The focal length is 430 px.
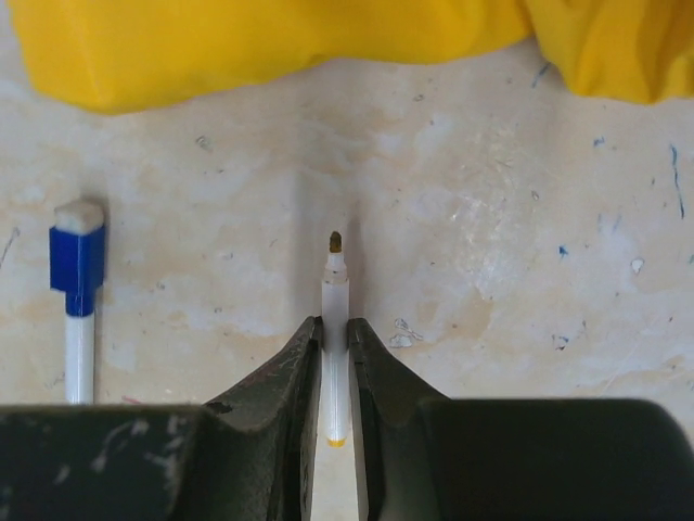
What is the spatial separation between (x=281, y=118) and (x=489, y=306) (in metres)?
0.094

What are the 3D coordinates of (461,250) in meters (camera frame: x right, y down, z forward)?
(0.038, -0.005, 0.143)

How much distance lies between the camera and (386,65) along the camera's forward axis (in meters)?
0.123

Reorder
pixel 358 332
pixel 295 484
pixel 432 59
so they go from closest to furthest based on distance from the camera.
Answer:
pixel 295 484 → pixel 432 59 → pixel 358 332

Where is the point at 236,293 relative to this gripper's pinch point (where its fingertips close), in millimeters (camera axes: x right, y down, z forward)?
(-36, -10, 3)

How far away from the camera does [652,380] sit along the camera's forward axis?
15.8cm

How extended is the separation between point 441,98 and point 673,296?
4.17 inches

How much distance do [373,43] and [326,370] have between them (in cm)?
10.5

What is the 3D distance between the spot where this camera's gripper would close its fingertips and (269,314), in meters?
0.025

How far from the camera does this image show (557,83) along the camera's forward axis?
0.403 ft

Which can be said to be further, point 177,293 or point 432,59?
point 177,293

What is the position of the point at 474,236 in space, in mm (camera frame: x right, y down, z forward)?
(42, -9, 141)

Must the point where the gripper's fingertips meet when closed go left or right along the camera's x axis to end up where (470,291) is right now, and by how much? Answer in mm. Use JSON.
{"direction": "right", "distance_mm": 47}

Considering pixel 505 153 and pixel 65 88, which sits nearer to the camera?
pixel 65 88

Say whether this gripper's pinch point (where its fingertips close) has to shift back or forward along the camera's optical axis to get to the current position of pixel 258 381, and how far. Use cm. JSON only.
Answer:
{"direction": "back", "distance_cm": 6.2}

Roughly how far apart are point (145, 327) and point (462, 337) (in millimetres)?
118

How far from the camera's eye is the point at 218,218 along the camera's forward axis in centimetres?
14.2

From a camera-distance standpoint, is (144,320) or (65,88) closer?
(65,88)

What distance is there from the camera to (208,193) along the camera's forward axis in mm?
139

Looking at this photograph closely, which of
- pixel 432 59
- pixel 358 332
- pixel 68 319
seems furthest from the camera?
pixel 68 319

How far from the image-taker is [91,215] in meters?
0.138

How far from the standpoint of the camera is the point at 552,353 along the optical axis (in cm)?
15.5

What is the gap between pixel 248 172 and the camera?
136 millimetres

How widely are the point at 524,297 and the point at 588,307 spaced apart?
0.076 feet

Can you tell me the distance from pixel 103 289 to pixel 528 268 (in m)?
0.151

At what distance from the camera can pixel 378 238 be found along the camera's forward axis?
14.2 cm

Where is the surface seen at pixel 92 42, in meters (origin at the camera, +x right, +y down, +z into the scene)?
(-0.059, -0.052, 0.098)
